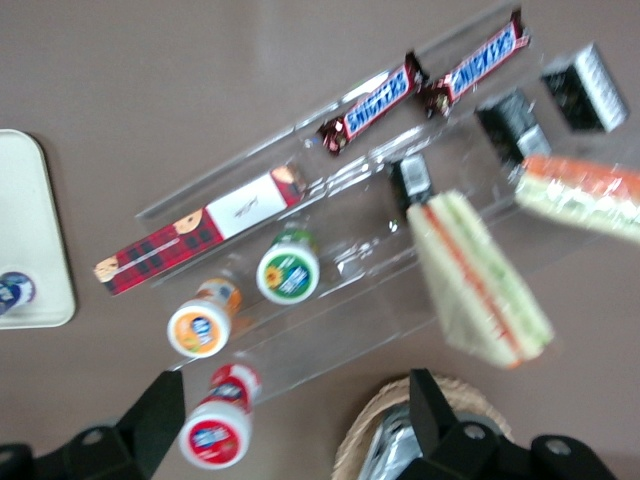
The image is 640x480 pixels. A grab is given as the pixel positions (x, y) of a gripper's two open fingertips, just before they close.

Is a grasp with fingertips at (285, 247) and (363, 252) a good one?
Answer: No

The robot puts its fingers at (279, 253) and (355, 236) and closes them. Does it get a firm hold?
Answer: No

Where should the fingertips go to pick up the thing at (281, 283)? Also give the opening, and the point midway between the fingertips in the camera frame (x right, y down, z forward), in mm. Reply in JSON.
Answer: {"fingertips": [[253, 254], [328, 277]], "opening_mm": 76, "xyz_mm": [-32, 25, 376]}

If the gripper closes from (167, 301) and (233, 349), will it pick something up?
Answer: Yes

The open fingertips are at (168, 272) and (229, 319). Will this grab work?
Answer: No

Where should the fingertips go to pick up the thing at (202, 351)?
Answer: [[174, 298], [237, 340]]

